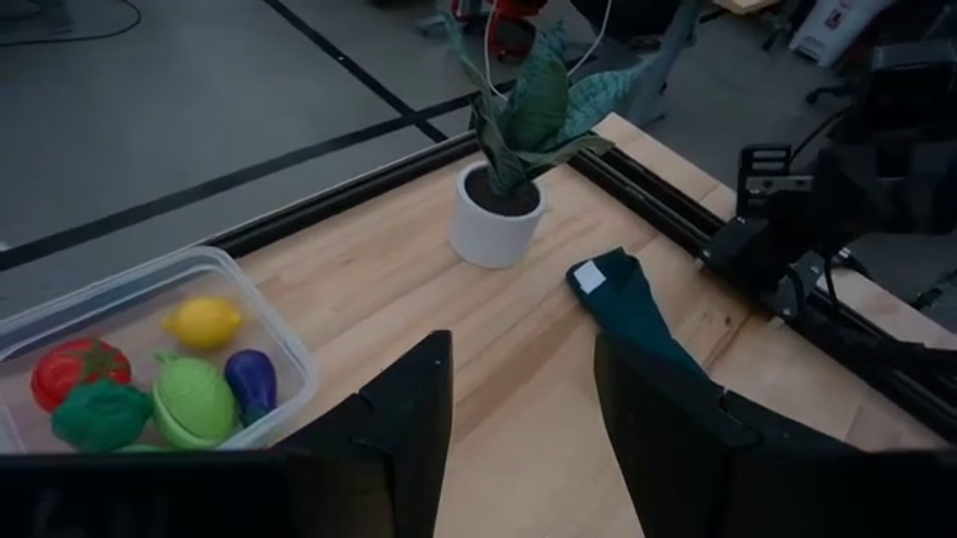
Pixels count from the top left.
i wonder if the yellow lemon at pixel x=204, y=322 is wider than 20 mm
Yes
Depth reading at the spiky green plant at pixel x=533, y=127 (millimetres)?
Approximately 427 mm
